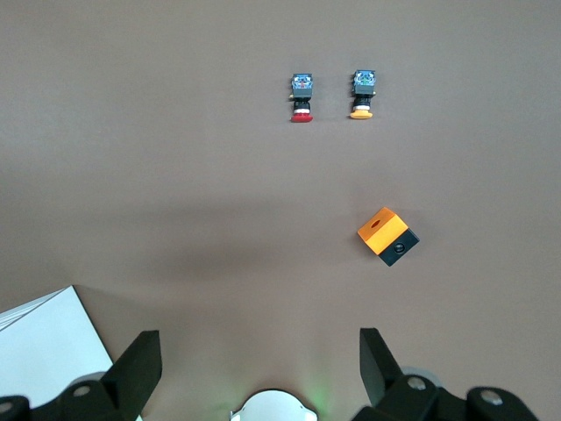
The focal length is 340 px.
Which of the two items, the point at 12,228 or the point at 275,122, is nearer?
the point at 275,122

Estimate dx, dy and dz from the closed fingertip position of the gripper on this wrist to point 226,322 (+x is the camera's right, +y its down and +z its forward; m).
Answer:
(-0.106, 0.169, 0.539)

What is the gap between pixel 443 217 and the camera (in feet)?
2.13

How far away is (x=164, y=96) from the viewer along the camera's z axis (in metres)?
0.61

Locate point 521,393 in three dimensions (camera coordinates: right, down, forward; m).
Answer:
(0.513, 0.389, 0.722)

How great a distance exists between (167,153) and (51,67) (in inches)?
10.08

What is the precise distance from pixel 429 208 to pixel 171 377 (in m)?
0.65

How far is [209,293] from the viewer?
0.69 metres

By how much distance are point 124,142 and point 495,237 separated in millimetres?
732

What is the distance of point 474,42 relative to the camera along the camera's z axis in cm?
58.4

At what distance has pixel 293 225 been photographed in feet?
2.16

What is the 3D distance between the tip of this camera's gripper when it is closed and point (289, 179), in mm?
493

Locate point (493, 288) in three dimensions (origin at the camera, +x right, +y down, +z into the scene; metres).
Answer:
(0.423, 0.153, 0.675)

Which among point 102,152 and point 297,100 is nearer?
point 297,100

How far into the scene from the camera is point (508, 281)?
0.67m

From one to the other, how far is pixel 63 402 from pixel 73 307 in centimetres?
67.9

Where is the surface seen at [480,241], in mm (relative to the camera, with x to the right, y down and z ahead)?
(386, 58, 657)

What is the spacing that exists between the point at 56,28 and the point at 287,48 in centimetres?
40.9

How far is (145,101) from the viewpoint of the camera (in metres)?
0.62

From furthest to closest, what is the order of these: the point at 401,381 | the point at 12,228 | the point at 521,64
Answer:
the point at 12,228, the point at 521,64, the point at 401,381

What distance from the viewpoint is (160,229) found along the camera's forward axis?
0.67m

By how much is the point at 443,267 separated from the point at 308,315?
11.19 inches

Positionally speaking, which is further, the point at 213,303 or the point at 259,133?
the point at 213,303

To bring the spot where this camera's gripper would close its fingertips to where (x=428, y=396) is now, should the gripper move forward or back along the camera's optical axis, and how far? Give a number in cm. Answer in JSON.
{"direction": "back", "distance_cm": 6.5}

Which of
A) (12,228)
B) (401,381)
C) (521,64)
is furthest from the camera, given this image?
(12,228)

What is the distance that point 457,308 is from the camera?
2.250 ft

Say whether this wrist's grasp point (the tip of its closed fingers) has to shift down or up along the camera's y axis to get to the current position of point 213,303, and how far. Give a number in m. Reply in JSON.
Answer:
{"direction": "down", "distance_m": 0.127}
